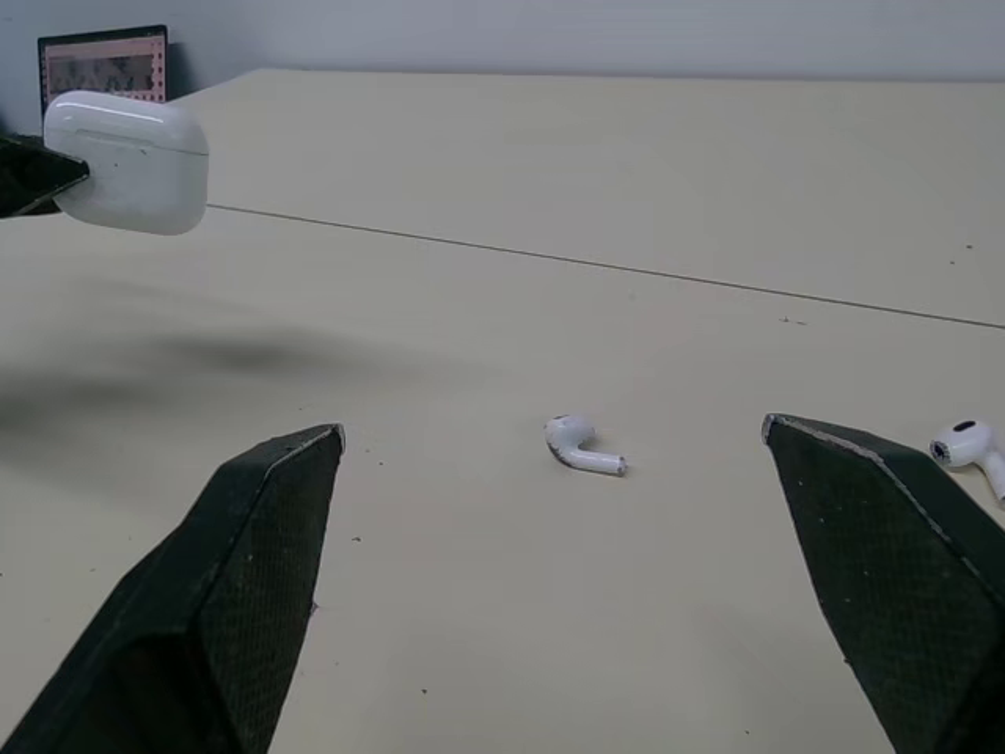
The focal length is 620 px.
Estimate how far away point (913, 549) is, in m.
0.067
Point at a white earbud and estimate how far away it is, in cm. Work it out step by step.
Location: (567, 432)
Edge pixels: (553, 419), (605, 474)
Apparent span = sqrt((605 - 553)^2 + (474 - 419)^2) = 76 px
Real span: about 2.5 cm
Distance = focal length * real span / apparent span = 620 * 2.5 / 76 = 20.4 cm
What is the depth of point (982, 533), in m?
0.062
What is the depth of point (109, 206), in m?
0.203
